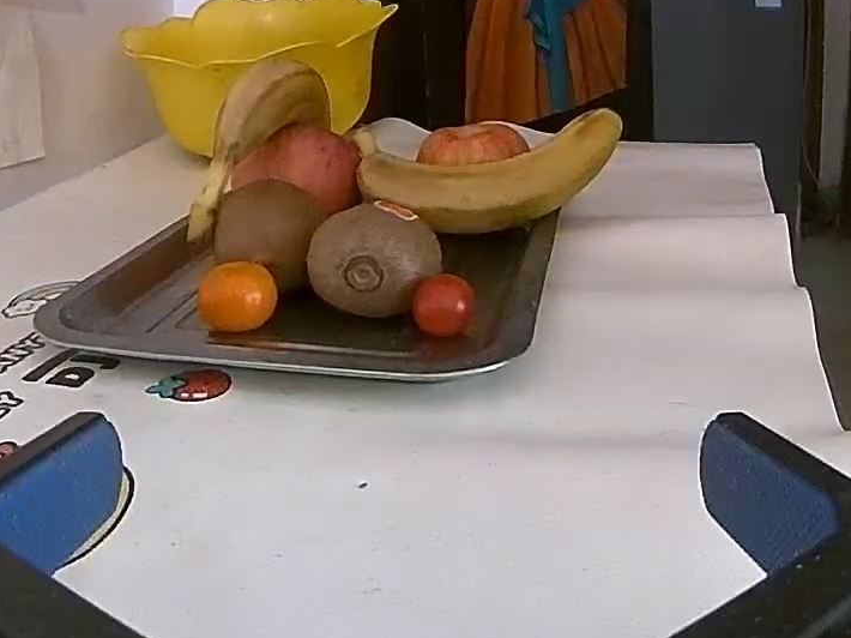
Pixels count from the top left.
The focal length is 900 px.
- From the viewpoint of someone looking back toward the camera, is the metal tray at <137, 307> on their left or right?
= right
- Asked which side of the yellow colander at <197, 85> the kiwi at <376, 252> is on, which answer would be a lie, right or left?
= left
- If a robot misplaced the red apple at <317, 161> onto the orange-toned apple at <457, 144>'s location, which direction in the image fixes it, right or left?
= left
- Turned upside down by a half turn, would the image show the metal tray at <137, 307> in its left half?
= no
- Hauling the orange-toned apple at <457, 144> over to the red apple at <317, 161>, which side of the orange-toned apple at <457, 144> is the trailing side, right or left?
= right
